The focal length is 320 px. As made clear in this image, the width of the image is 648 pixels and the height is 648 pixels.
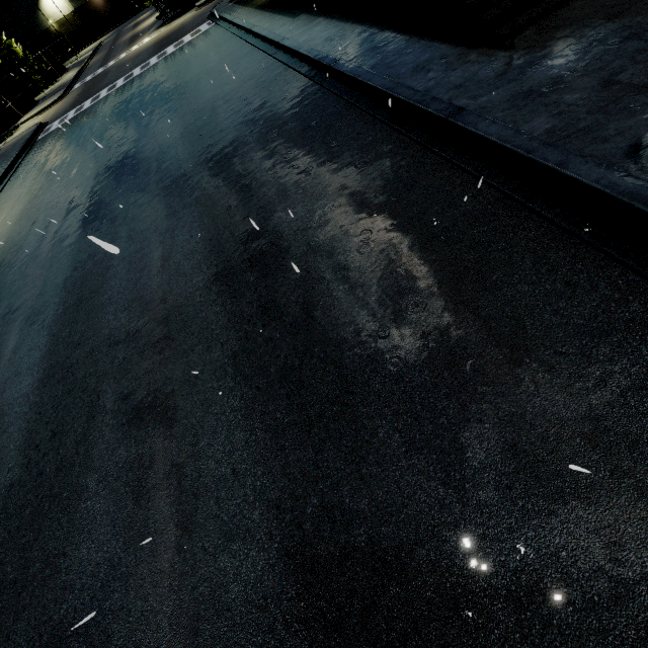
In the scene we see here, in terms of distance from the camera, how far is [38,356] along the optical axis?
630cm

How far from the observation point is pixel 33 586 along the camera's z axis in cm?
361

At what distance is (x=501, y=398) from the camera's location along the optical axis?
115 inches

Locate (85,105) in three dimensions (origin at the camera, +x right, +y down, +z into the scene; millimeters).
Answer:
(-16731, -15310, 22734)

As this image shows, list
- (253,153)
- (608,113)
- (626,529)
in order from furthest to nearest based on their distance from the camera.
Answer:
(253,153), (608,113), (626,529)

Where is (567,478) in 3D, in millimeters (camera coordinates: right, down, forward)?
(1842, 1168, 2451)

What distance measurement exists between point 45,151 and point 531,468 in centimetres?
2639

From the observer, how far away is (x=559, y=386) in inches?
110

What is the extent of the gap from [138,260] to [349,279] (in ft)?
16.8

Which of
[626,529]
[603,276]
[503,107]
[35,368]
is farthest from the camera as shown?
[35,368]

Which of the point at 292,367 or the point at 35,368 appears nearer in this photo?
the point at 292,367

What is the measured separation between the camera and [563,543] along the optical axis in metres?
2.27

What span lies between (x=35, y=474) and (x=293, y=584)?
422 cm

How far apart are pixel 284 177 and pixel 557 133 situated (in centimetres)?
457

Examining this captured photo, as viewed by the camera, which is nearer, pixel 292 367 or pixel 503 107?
pixel 292 367

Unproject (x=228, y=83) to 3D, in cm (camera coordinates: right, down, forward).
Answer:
(-358, -900, 1212)

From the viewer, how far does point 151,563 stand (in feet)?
10.7

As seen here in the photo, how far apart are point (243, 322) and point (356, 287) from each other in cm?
172

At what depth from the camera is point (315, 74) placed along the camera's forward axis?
902cm

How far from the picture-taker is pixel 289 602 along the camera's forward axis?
2666 millimetres

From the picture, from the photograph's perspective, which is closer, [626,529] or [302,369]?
[626,529]

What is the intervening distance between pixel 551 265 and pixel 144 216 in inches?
341

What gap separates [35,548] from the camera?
3881 mm
